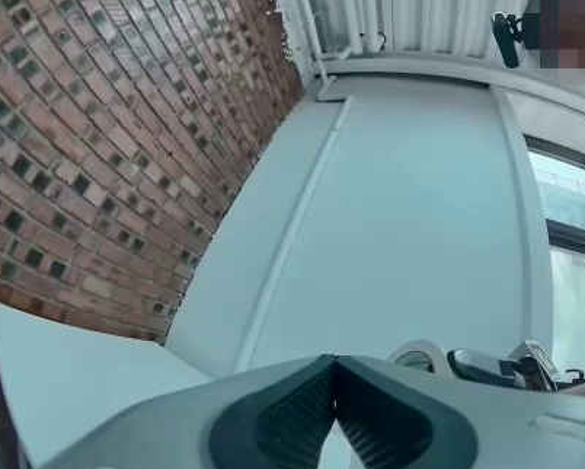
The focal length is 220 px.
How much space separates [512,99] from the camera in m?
0.914

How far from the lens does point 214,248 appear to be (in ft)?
3.283

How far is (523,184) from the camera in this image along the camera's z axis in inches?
23.98

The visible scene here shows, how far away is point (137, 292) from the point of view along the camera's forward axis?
28.96 inches

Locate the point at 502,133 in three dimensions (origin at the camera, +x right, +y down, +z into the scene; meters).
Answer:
(1.097, -0.580, 0.807)

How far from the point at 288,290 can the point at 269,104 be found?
105.3cm

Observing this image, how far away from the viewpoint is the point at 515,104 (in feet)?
3.022

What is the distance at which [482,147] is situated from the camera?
806 millimetres

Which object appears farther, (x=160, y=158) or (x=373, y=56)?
(x=373, y=56)

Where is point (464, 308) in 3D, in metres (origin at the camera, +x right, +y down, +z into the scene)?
(0.538, 0.231, 0.539)

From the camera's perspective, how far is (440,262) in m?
0.639

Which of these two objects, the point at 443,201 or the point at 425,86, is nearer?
the point at 443,201

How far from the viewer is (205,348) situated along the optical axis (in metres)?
0.770

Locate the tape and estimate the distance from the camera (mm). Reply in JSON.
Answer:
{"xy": [421, 354], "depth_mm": 205}

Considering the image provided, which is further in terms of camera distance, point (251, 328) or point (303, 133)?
point (303, 133)

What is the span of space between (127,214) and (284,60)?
1236 mm

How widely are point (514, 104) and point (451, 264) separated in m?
1.431

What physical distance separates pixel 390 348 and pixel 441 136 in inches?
40.92
